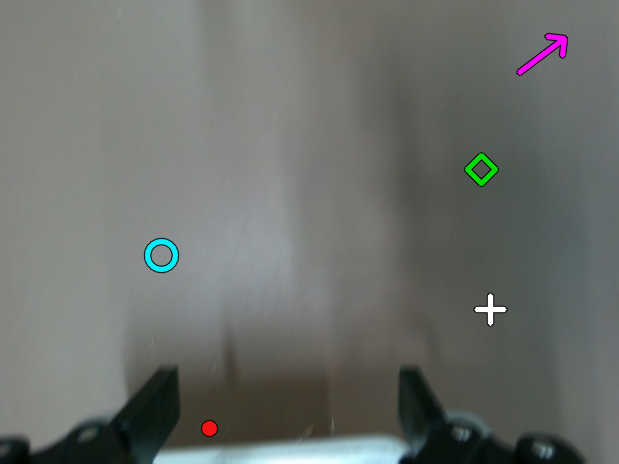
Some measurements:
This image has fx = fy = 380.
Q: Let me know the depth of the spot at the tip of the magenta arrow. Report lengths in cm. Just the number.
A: 28.3
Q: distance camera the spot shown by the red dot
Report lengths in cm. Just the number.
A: 31.9
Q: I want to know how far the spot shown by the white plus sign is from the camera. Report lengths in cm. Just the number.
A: 29.9
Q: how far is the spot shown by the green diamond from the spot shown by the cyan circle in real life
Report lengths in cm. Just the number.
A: 26.9
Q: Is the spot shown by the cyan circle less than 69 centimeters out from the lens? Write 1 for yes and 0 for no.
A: 1
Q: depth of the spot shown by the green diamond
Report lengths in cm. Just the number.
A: 29.3
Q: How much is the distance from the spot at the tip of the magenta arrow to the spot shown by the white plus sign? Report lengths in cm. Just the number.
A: 21.5
